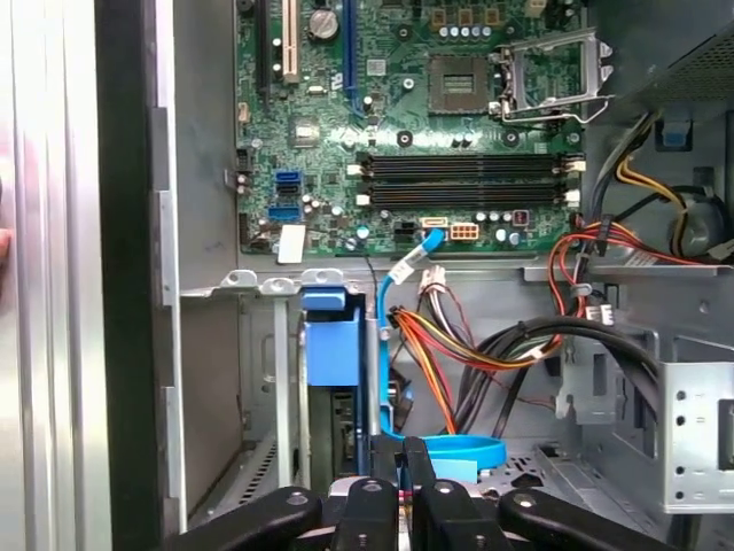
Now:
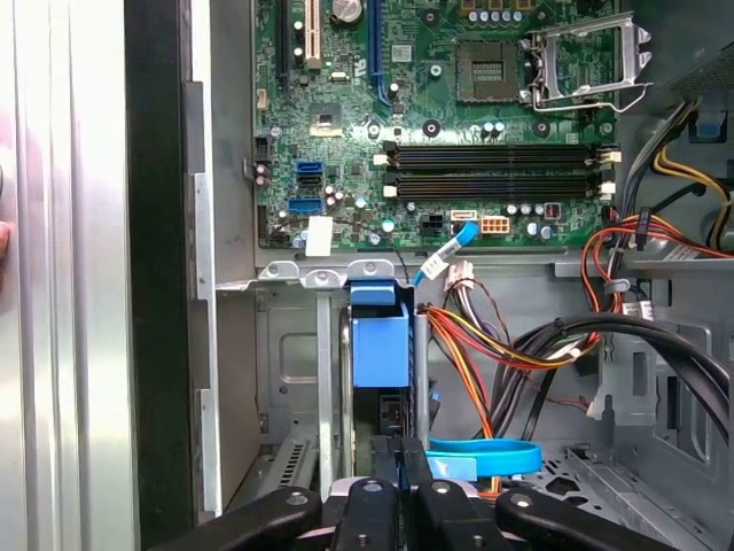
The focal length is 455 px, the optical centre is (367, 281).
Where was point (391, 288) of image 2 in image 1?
[341, 295]
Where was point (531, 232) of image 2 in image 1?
[500, 238]
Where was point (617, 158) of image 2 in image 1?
[582, 168]
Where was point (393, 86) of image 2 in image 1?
[367, 99]
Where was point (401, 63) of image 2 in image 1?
[376, 77]
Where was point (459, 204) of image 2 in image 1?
[431, 212]
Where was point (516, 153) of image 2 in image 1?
[485, 162]
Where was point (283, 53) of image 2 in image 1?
[263, 68]
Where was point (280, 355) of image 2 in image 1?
[262, 355]
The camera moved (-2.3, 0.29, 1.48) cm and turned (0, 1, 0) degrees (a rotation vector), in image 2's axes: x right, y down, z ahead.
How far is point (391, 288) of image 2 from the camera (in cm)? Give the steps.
Same point in image 1: (341, 295)
Lens distortion: small
Without the rotation = (341, 295) rotated by (0, -1, 0) degrees = (333, 295)
Disparity in x = 333 − 391 = -58 px
Pixels from centre = 333 − 367 = -34 px
Depth = (focal length × move right − pixels from centre × move ahead) / disparity = (455 × (-2.3) − (-34) × 1.48) / (-58) = (-1046.5 − (-50.32)) / (-58) = -996.18 / (-58) = 17.2 cm
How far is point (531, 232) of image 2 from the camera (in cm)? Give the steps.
Same point in image 1: (500, 238)
Lens distortion: small
Without the rotation = (500, 238) rotated by (0, -1, 0) degrees = (491, 238)
Disparity in x = 491 − 531 = -40 px
Pixels from centre = 491 − 367 = 124 px
Depth = (focal length × move right − pixels from centre × move ahead) / disparity = (455 × (-2.3) − 124 × 1.48) / (-40) = (-1046.5 − 183.52) / (-40) = -1230.02 / (-40) = 30.8 cm
